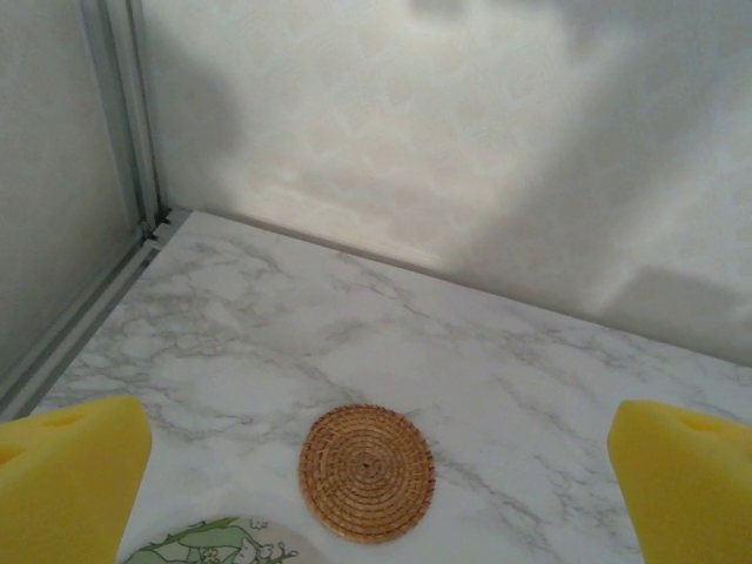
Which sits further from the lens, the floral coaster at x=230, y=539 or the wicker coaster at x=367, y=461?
The wicker coaster
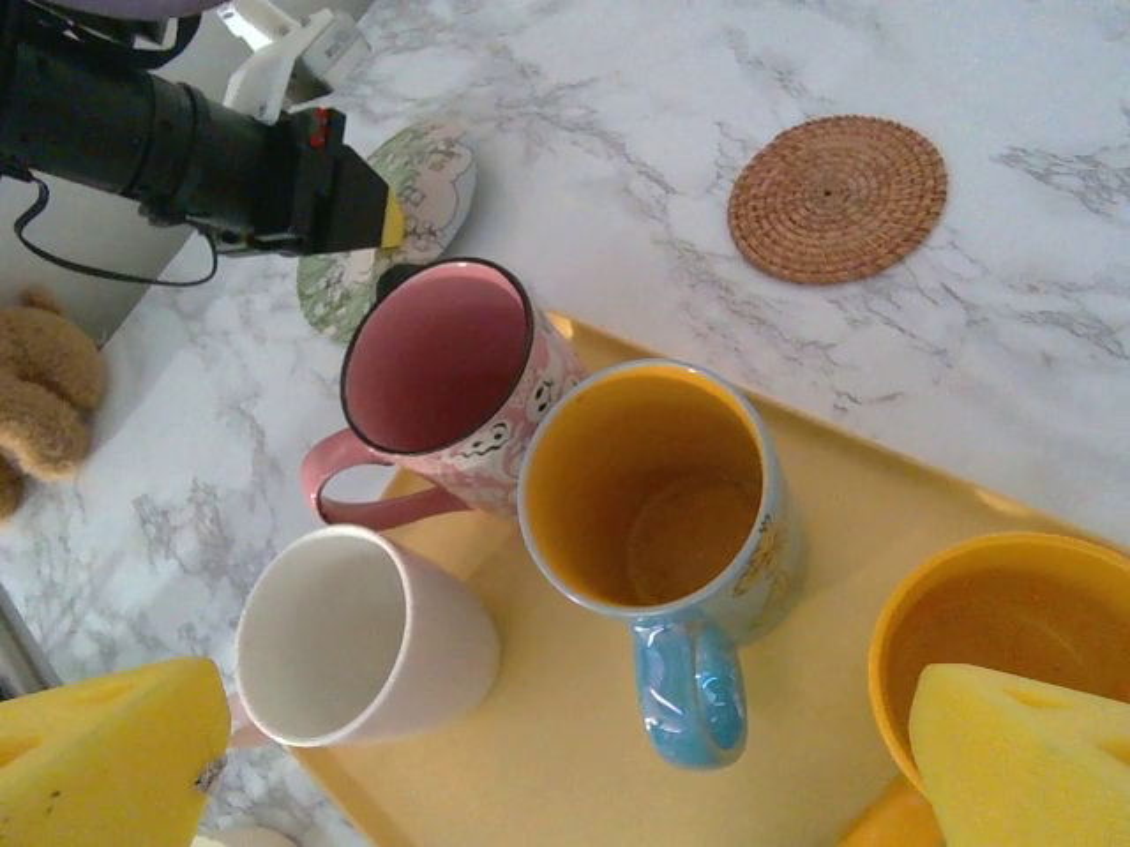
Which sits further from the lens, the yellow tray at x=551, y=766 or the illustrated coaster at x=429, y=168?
The illustrated coaster
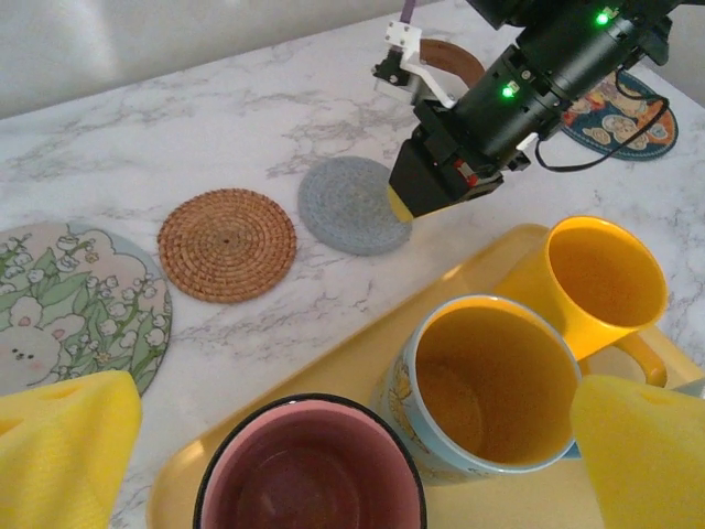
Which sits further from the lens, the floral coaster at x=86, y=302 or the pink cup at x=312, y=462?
The floral coaster
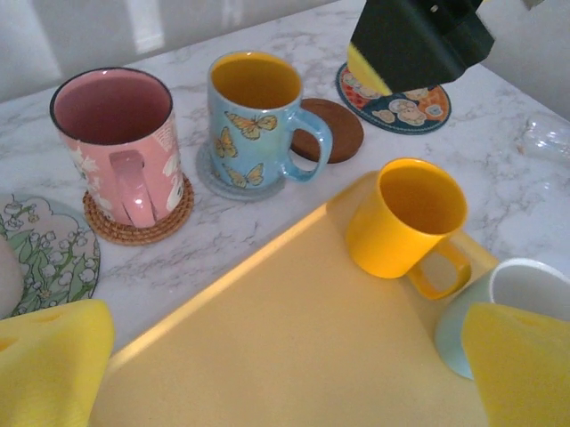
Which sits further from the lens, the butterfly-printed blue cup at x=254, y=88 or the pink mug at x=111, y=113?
The butterfly-printed blue cup
